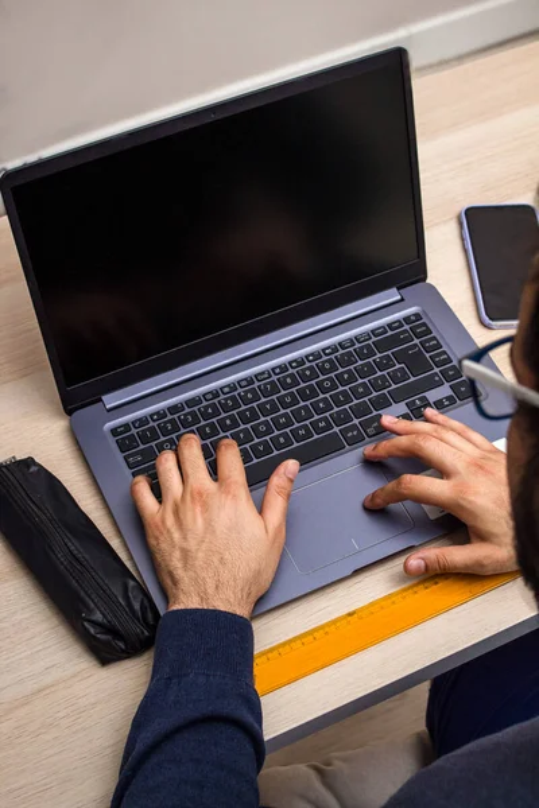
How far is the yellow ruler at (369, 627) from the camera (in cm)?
97.3
